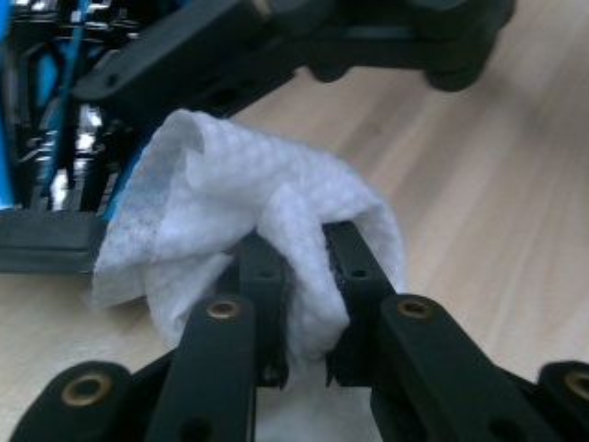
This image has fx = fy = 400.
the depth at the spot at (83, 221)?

around 0.076 m

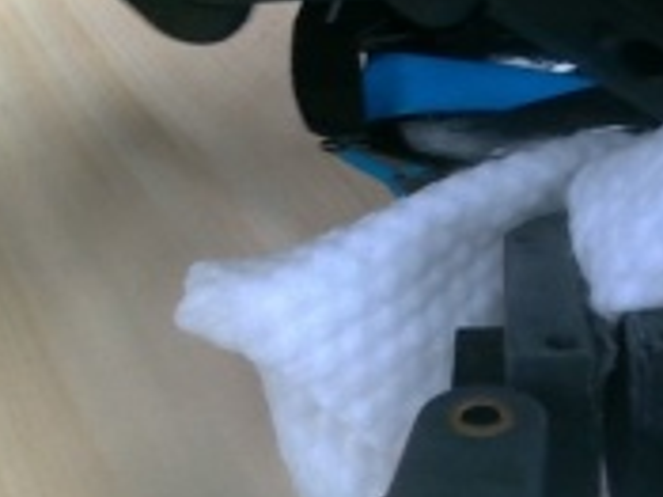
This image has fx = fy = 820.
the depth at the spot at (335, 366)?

around 0.084 m

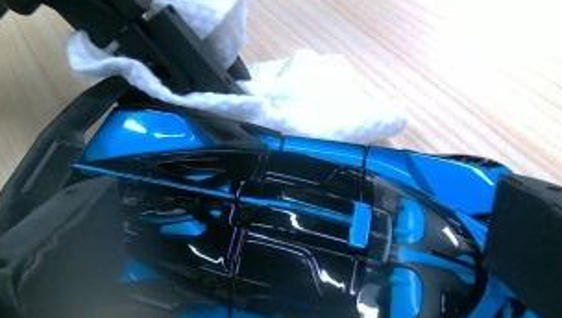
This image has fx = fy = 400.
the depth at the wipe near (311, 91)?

around 0.147 m

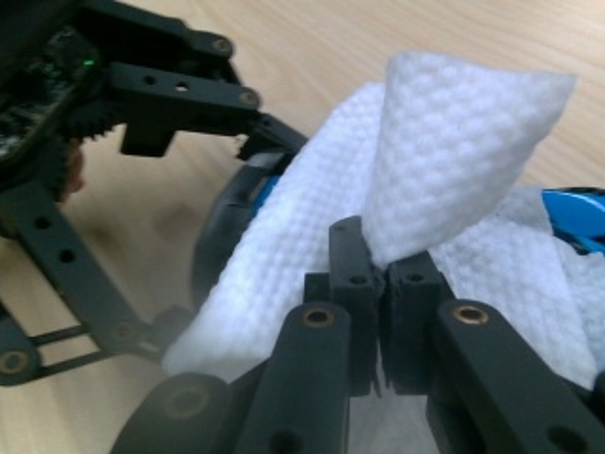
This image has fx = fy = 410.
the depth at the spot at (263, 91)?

around 0.222 m

